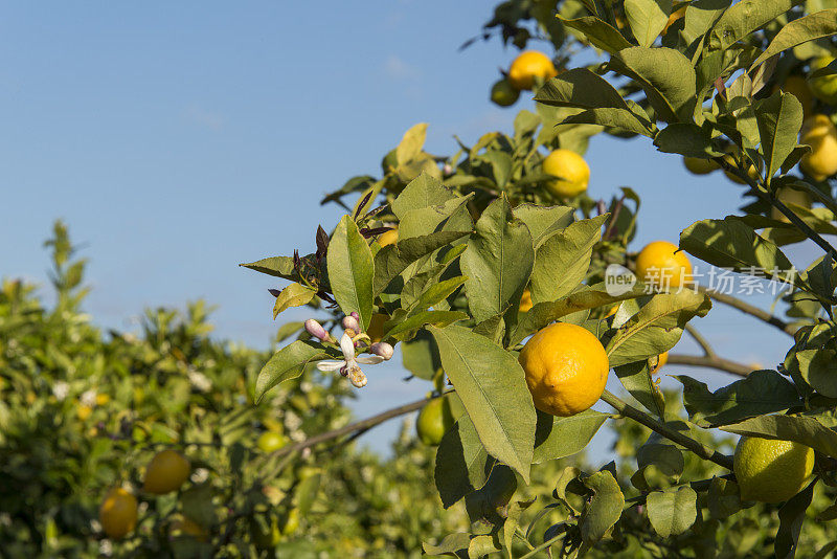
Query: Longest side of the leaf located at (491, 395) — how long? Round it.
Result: 10cm
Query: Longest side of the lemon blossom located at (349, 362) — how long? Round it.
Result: 4cm
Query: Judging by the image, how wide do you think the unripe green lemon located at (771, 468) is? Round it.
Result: 6cm
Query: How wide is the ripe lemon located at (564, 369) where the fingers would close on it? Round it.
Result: 6cm
